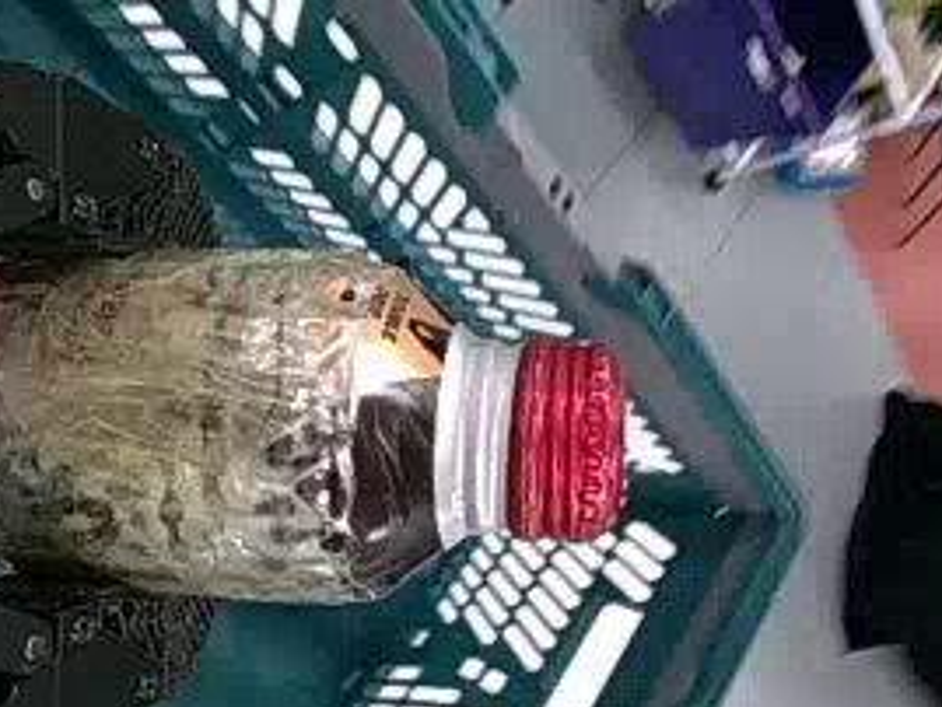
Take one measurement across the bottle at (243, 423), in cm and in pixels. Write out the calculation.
Physical size ≈ 6.6 cm
Edge pixels: (243, 253), (243, 596)
Size in the image = 596 - 253 = 343 px
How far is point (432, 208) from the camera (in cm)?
34.3
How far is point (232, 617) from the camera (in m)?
0.471
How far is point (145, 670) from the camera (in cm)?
15.1
